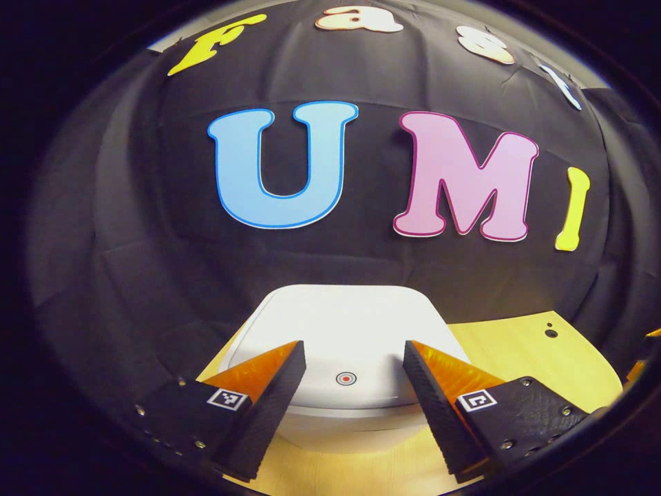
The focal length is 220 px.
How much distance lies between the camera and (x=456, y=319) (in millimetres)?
546

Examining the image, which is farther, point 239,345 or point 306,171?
point 306,171

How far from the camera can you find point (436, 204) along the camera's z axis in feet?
1.387

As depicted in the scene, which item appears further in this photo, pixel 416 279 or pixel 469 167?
pixel 416 279

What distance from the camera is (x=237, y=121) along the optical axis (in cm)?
38.4

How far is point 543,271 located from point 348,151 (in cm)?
67.9

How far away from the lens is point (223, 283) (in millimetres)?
573

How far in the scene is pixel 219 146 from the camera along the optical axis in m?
0.407

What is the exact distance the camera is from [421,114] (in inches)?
14.19

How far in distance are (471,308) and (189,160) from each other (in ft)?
2.928

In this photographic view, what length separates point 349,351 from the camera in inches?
6.91

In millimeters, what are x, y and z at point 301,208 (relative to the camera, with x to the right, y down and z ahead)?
(-61, -95, 456)

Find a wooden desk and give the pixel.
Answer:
(533, 358)

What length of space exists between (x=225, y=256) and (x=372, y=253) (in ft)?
1.229

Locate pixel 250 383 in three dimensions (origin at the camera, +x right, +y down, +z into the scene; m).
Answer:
(-0.044, 0.079, 0.090)

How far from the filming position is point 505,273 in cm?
45.5

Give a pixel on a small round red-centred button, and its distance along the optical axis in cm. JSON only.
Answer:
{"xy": [345, 378], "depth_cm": 14.3}

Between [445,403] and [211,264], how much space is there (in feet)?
2.025

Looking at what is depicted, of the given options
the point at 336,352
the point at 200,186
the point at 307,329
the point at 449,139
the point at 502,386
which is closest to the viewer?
the point at 502,386
